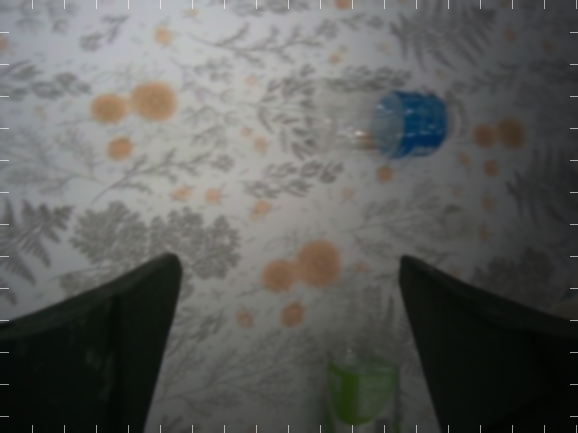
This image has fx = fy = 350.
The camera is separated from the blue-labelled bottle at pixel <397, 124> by 329 mm.
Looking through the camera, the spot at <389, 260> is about 368 mm away.
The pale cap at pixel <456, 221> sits 392 mm from the camera.
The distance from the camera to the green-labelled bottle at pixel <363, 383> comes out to 287 mm.
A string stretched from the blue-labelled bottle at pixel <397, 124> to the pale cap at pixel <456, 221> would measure 140 mm.
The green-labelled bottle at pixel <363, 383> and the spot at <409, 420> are 112 mm apart.
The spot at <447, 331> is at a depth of 102 mm.
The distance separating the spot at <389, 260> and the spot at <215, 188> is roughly 192 mm.
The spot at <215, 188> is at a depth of 336 mm.
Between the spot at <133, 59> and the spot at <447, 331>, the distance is 352 mm.
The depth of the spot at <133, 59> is 333 mm.
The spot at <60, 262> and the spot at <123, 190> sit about 80 mm from each other.
